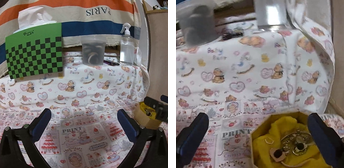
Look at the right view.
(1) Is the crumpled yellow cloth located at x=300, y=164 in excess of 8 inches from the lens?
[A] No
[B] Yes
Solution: [A] No
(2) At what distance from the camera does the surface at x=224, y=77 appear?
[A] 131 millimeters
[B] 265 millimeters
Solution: [B] 265 millimeters
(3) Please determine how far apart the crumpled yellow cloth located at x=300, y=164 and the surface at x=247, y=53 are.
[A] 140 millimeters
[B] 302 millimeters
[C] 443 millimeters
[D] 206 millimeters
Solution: [D] 206 millimeters
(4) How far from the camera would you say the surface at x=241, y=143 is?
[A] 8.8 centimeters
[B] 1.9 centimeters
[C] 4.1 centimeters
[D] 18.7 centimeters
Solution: [D] 18.7 centimeters
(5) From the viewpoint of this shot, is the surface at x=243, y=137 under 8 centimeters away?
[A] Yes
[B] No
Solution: [B] No
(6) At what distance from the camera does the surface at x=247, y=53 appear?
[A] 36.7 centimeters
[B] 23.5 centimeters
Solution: [B] 23.5 centimeters
